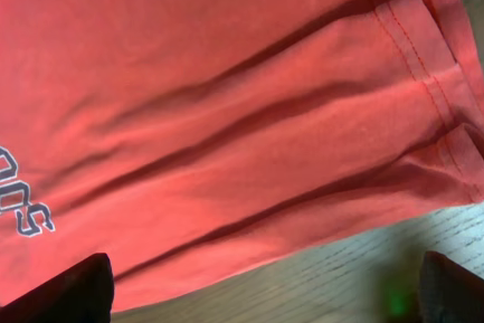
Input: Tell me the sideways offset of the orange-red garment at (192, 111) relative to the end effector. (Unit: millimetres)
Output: 46mm left
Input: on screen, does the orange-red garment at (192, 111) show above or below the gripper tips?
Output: above
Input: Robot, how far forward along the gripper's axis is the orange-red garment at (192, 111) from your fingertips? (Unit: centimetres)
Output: roughly 15.2cm
